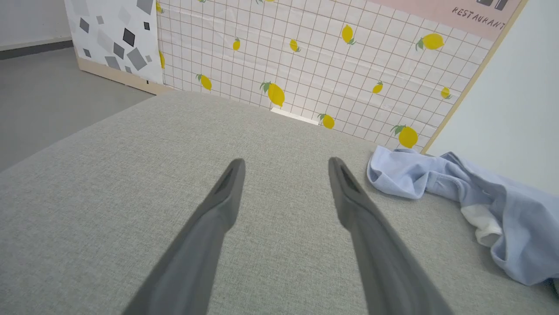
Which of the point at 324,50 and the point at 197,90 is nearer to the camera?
the point at 324,50

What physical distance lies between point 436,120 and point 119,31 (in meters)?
1.41

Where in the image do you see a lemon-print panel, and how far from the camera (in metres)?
(305, 57), 0.820 metres

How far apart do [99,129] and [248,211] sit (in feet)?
0.82

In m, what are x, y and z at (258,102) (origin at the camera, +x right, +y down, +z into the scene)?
(-0.089, -0.215, 0.962)

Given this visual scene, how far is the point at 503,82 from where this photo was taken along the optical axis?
85.3cm

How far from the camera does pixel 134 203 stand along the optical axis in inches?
7.99

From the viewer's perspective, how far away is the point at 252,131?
1.128 feet

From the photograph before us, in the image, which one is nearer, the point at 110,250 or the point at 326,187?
the point at 110,250

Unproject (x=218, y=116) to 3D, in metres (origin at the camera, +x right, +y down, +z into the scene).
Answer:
(-0.104, -0.057, 0.367)

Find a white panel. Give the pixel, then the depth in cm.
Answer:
(109, 40), 97.5 cm

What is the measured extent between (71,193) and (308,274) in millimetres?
237

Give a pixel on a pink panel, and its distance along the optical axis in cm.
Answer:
(476,11), 62.7 cm

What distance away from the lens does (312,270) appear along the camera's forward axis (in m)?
0.18

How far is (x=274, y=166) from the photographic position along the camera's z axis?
28.2 centimetres

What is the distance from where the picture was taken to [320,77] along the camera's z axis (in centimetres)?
84.6

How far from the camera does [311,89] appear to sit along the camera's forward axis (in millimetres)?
878

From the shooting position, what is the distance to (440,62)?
2.369 feet

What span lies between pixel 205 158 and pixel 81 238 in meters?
0.14

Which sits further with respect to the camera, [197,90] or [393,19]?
[197,90]
